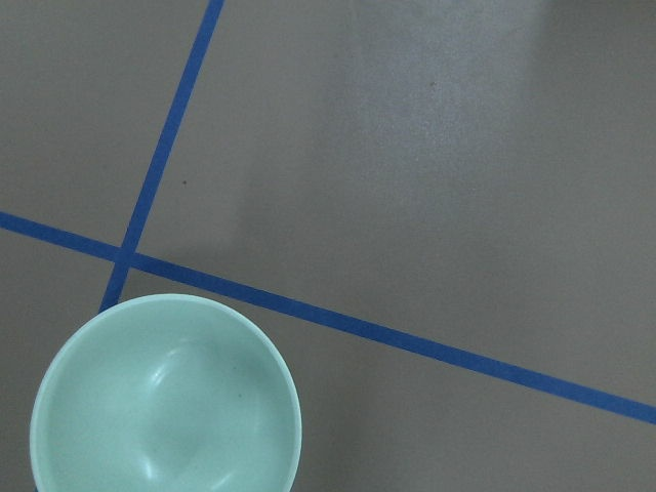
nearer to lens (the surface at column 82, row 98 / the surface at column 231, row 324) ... The surface at column 231, row 324.
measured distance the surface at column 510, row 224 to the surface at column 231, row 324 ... 18 cm.
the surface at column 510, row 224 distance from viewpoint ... 30 cm.
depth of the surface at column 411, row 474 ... 28 cm.
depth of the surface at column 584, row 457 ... 28 cm.
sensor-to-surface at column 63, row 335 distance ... 30 cm.
